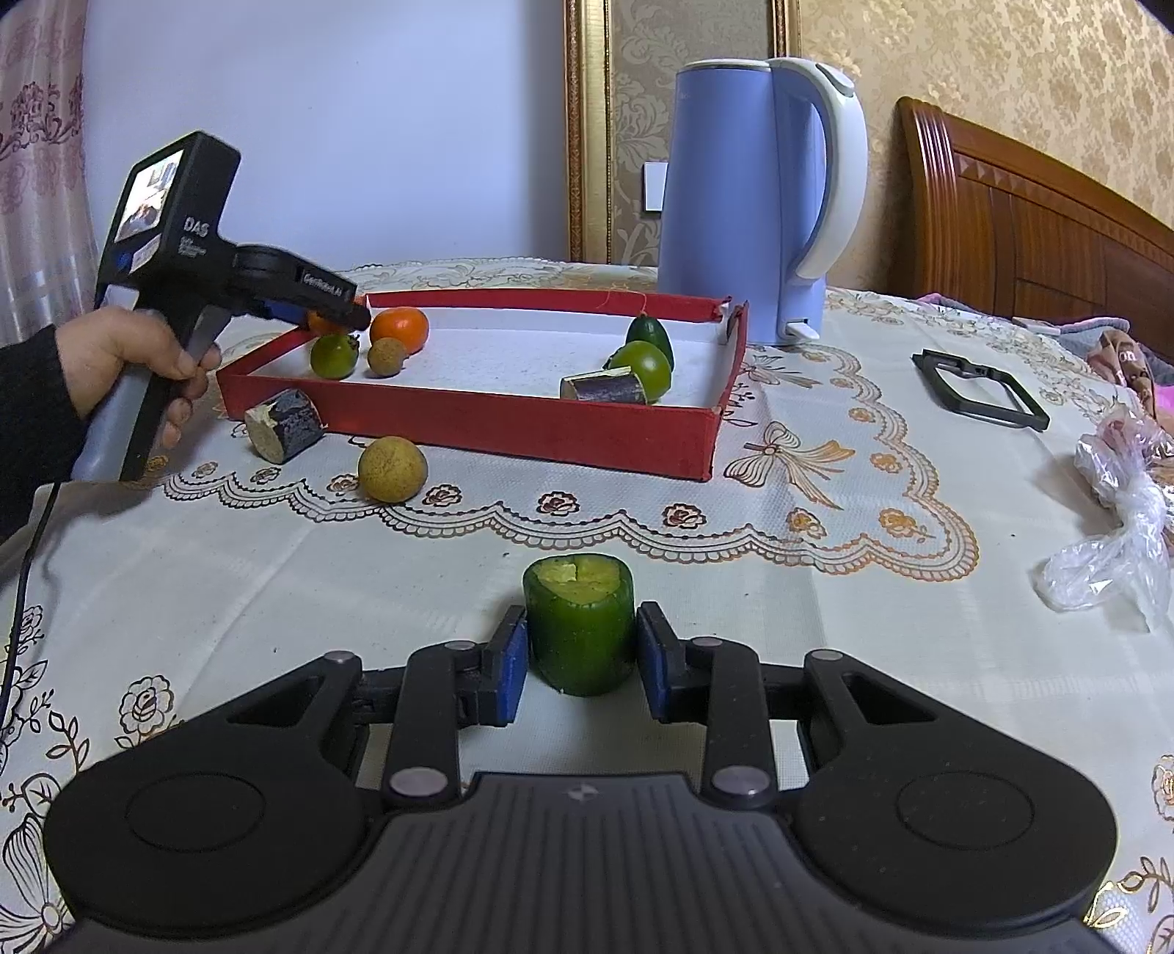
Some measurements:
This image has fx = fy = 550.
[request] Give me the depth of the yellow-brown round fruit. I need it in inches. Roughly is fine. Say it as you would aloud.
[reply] nine inches
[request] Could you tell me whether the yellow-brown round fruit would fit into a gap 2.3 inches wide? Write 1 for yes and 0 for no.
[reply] 1
